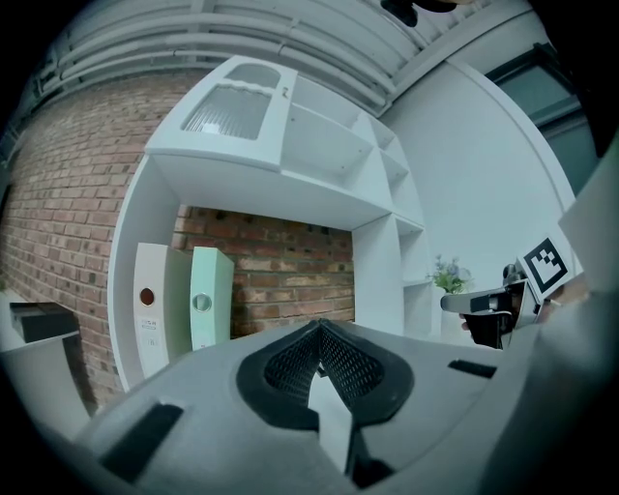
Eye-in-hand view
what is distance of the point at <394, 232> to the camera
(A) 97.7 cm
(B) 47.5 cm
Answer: (B)
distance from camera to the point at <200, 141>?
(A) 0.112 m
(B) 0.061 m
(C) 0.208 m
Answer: (C)
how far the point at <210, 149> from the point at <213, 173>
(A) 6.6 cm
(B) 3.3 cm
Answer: (A)
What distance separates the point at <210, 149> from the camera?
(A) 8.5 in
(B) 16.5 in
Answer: (A)
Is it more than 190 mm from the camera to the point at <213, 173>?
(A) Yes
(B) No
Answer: (A)
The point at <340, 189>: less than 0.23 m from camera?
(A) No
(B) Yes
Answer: (A)
